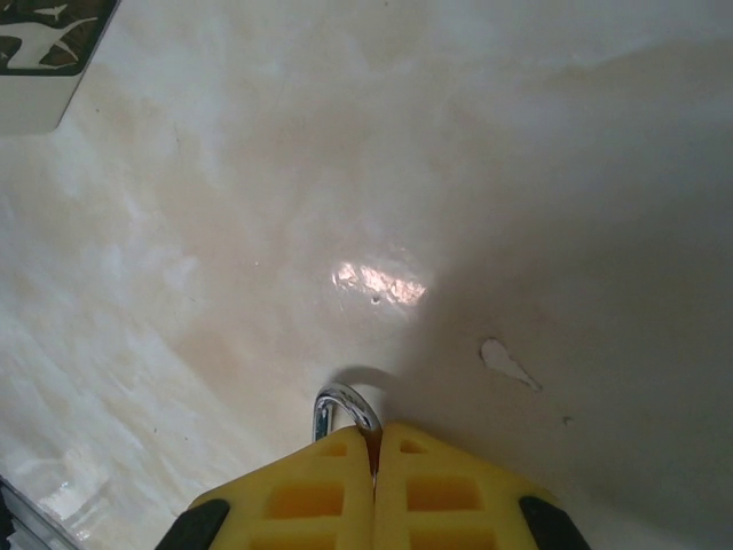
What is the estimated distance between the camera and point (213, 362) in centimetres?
12.0

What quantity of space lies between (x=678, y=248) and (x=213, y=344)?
10.2 centimetres

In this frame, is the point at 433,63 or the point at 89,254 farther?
the point at 89,254

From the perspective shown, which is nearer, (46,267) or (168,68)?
(168,68)

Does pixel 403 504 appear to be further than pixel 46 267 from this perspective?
No

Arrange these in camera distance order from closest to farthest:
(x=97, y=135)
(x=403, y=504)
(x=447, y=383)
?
(x=403, y=504) < (x=447, y=383) < (x=97, y=135)

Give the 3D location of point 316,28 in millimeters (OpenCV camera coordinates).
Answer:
(-8, -41, 74)

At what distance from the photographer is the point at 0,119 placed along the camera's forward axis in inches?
4.16

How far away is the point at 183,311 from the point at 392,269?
0.213ft

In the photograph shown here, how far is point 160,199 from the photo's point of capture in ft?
0.355

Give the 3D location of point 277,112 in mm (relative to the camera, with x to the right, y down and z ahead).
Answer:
(-16, -31, 83)

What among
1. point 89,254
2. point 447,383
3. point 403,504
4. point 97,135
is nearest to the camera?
point 403,504

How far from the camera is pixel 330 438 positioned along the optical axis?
3.29 inches

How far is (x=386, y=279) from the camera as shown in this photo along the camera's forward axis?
3.28 inches

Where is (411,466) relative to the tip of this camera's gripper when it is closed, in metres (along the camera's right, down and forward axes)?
(0.007, -0.005, -0.020)

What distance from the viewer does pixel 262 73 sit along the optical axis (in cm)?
8.2

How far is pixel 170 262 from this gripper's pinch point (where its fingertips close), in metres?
0.068

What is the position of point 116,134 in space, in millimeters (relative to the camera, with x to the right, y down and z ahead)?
(-61, -35, 108)

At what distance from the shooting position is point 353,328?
0.091 metres

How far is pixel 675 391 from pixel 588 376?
0.012 meters

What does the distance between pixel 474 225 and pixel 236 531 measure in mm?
55

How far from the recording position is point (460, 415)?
0.085 metres

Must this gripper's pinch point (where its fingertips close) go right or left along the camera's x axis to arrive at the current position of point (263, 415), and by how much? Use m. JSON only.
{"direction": "left", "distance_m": 0.027}

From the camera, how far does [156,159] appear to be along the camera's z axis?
10.4 centimetres

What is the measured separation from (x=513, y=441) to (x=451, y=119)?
0.186 ft

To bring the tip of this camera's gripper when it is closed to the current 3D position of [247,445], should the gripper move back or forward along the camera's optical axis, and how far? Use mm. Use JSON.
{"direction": "forward", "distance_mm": 31}

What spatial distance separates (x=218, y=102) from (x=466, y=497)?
8.5 cm
